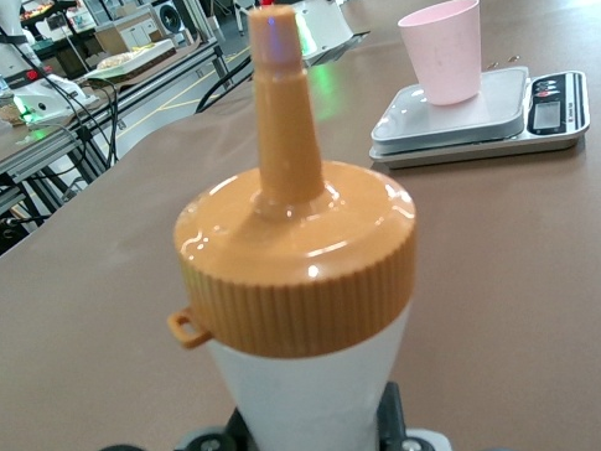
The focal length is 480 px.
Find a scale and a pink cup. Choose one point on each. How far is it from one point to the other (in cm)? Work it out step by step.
Scale: at (521, 114), depth ≈ 42.1 cm
Pink cup: at (441, 34), depth ≈ 42.6 cm
Offset in the image plane ≈ 10.1 cm
Depth offset = 42.6 - 42.1 = 0.5 cm
Distance = sqrt(offset in the image plane^2 + depth offset^2) = sqrt(10.1^2 + 0.5^2) = 10.1 cm
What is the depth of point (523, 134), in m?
0.42
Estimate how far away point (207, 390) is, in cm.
31.2
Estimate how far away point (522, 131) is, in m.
0.42
